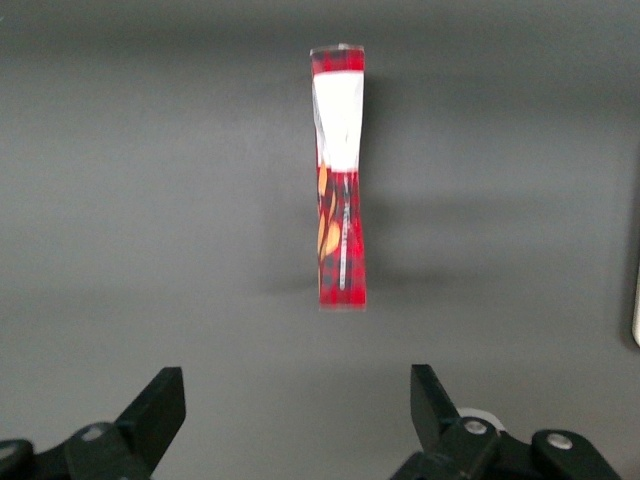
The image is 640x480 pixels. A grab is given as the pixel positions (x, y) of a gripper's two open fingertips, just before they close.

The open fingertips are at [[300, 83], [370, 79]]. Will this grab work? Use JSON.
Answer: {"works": false, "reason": "off_balance"}

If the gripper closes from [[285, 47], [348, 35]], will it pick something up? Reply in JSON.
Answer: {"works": false, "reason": "slips"}

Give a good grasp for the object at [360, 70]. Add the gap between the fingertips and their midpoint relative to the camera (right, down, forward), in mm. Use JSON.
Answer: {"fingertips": [[306, 186], [369, 184]], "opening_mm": 57, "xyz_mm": [14, -54, 350]}

